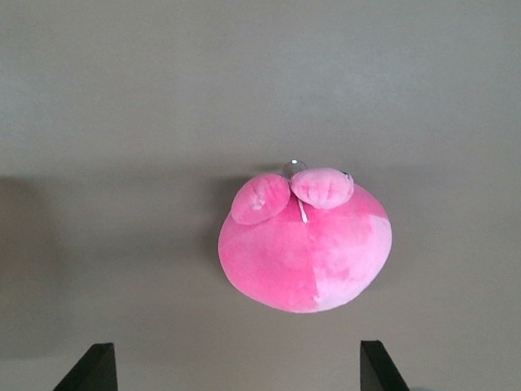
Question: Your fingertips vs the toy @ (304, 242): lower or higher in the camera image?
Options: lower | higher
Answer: lower

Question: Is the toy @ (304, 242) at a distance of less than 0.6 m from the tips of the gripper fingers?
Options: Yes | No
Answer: Yes

